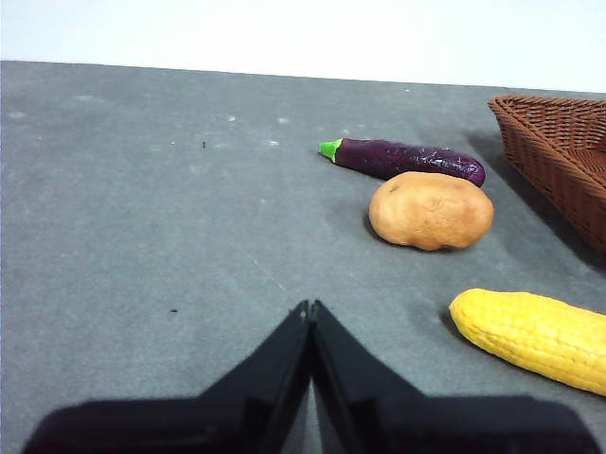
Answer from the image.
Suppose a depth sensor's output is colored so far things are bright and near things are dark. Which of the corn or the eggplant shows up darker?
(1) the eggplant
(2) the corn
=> 2
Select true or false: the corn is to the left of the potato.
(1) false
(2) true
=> 1
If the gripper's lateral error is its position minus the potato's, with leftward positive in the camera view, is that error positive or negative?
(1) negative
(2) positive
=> 2
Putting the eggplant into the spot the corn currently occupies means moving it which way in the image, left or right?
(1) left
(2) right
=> 2
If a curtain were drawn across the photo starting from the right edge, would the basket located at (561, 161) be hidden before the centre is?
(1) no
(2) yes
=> 2
